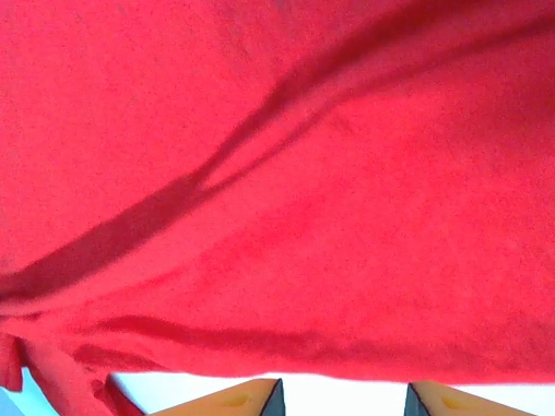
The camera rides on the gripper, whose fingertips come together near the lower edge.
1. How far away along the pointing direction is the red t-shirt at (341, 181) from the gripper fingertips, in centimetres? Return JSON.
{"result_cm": 8.0}
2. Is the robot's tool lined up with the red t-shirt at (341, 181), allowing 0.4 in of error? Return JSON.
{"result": false}
